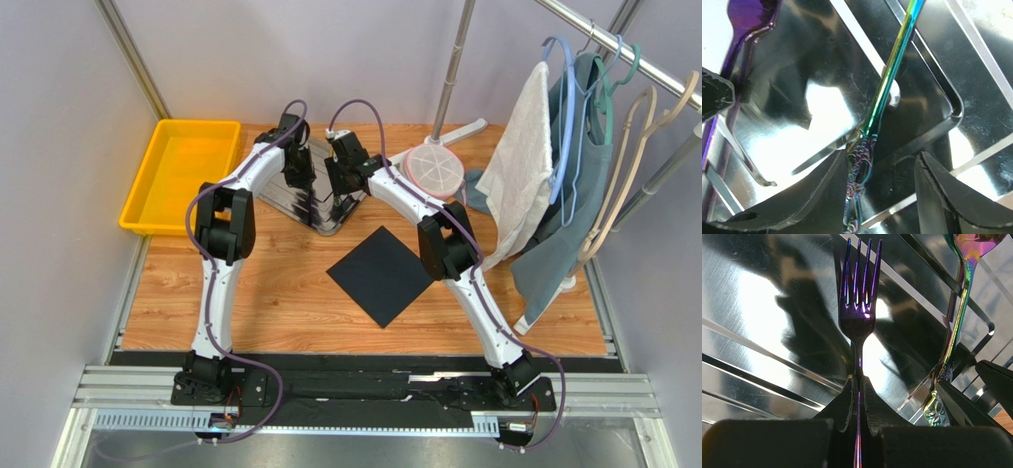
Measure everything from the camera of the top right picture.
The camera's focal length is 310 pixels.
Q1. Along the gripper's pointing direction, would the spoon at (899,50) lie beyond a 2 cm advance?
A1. Yes.

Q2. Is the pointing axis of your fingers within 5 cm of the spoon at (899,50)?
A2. Yes.

